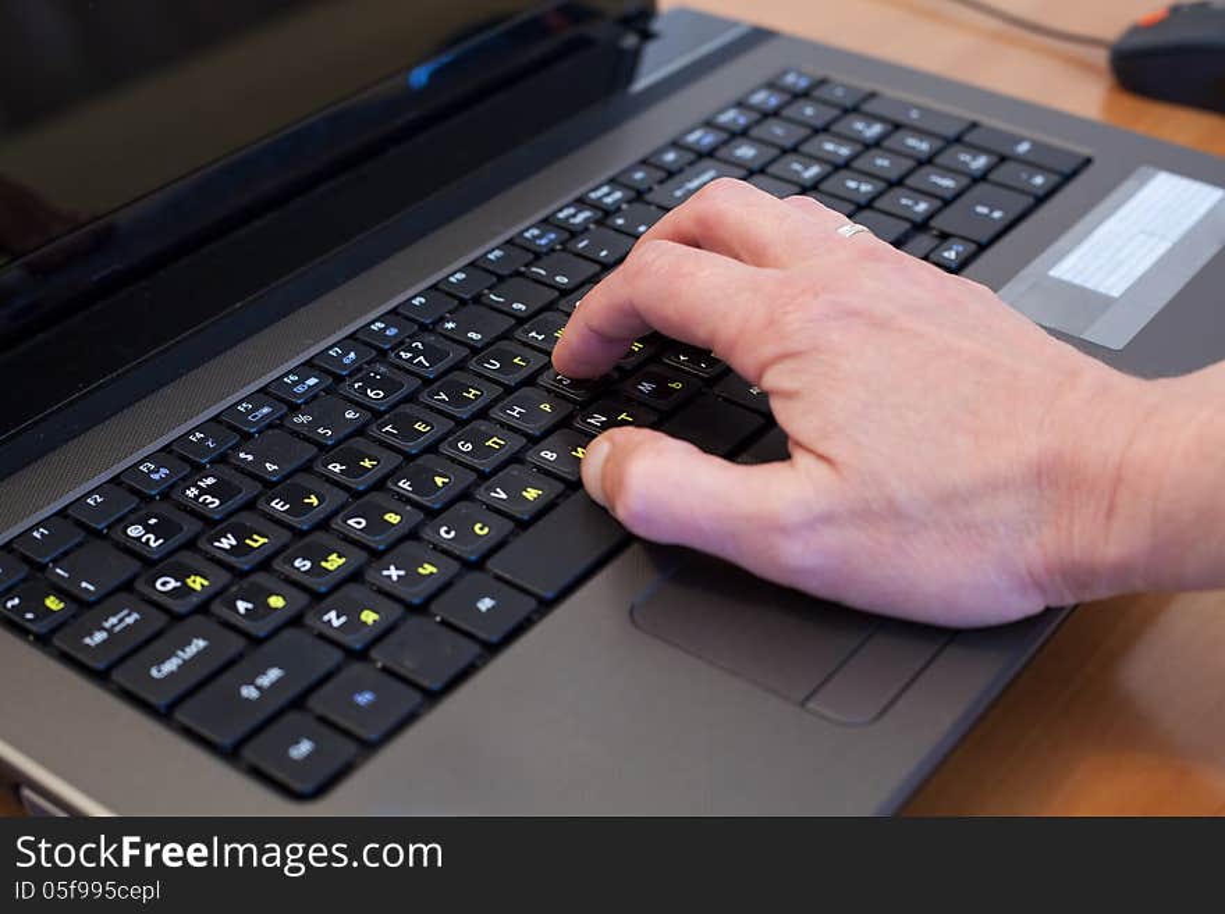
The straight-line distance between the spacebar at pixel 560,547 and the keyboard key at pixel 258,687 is 8 cm.
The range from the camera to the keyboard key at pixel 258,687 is 45 cm.
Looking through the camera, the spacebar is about 48 cm away.
